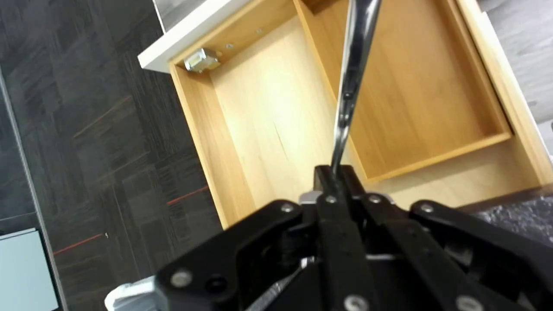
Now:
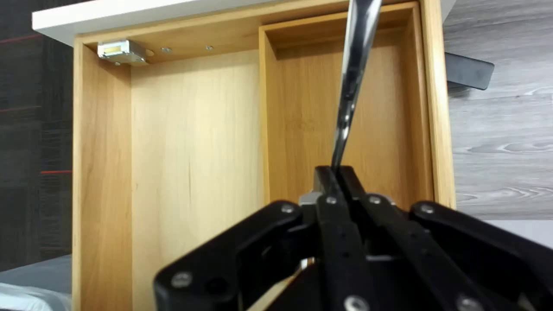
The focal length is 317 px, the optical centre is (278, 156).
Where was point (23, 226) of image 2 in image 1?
[168, 249]
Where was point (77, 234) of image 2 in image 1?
[216, 199]
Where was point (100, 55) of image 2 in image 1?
[188, 68]
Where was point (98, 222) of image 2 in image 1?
[226, 189]
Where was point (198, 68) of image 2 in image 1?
[256, 51]
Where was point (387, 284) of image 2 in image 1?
on the gripper
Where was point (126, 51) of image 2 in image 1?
[203, 57]
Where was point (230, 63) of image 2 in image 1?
[280, 36]
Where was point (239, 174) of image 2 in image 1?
[316, 120]
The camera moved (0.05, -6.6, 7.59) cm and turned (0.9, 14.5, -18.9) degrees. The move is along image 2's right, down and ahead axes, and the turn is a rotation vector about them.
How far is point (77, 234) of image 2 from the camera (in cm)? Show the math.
Match in image 1: (216, 199)
Lens distortion: small
Corrected for the turn = (216, 199) rotated by (-0.9, -14.5, 18.9) degrees = (115, 170)
Shift in y = 170 − 234 = -64 px
Pixels from centre = 170 − 156 = 14 px
Depth = (focal length × move down − pixels from centre × move ahead) / shift = (317 × (-6.6) − 14 × 7.59) / (-64) = (-2092.2 − 106.26) / (-64) = -2198.46 / (-64) = 34.4 cm
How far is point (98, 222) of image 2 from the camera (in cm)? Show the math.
Match in image 1: (226, 189)
Lens distortion: small
Corrected for the turn = (226, 189) rotated by (-0.9, -14.5, 18.9) degrees = (130, 163)
Shift in y = 163 − 222 = -59 px
Pixels from centre = 163 − 156 = 7 px
Depth = (focal length × move down − pixels from centre × move ahead) / shift = (317 × (-6.6) − 7 × 7.59) / (-59) = (-2092.2 − 53.13) / (-59) = -2145.33 / (-59) = 36.4 cm
